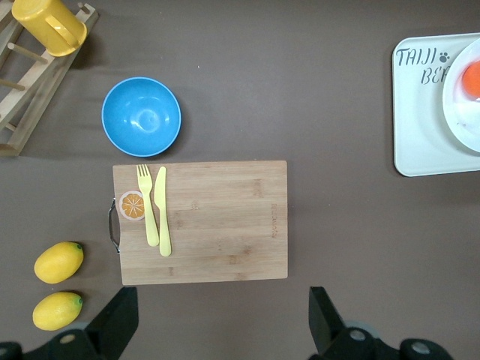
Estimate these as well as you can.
* **lateral gap to the blue bowl at <140, 110>:** 176 mm left
* **the orange at <132, 210> L-R distance from jaws:** 198 mm left
* **Fingers up or down in cam image for the blue bowl at <140, 110>:** Up
